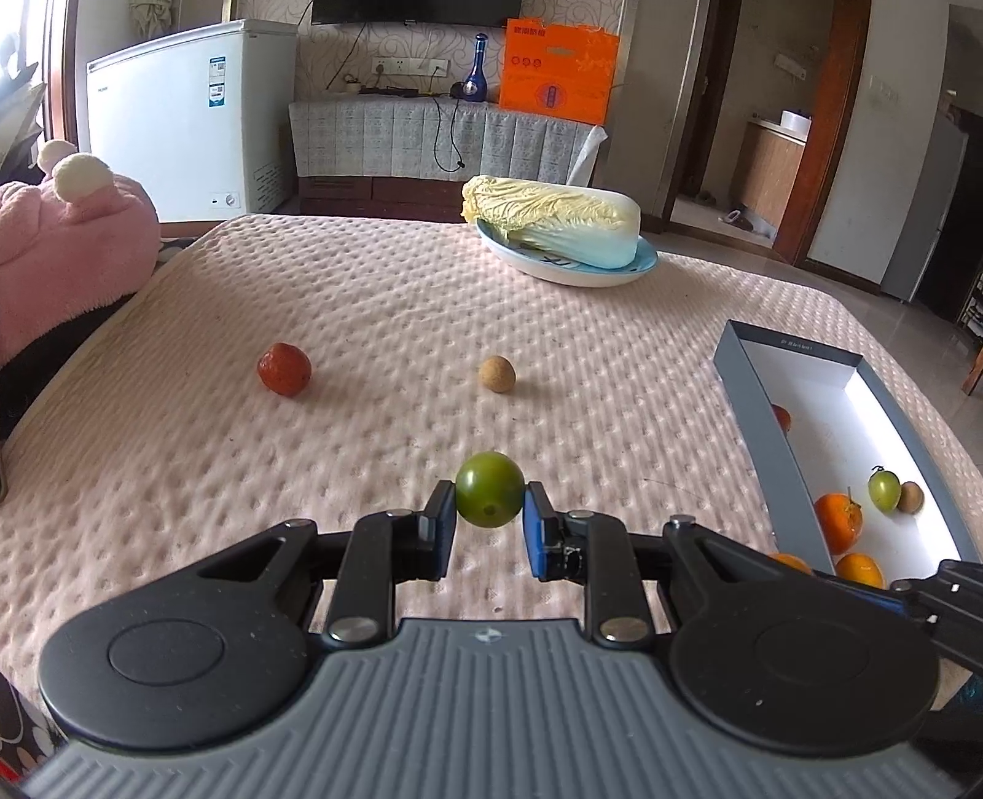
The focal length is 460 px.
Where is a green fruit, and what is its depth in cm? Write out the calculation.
Position in the image: (490, 489)
Opposite edges: (490, 451), (490, 528)
Size in the image = 528 - 451 = 77 px
Physical size ≈ 2.5 cm
Distance = focal length * physical size / size in the image = 460 * 2.5 / 77 = 14.9 cm
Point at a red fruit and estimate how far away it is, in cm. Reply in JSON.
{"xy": [284, 369], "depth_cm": 26.3}
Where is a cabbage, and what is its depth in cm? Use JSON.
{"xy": [553, 219], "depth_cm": 44.0}
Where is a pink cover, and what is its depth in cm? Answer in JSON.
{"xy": [369, 320], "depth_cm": 35.4}
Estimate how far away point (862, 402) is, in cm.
33.1
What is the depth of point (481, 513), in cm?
14.3
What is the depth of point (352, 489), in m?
0.23
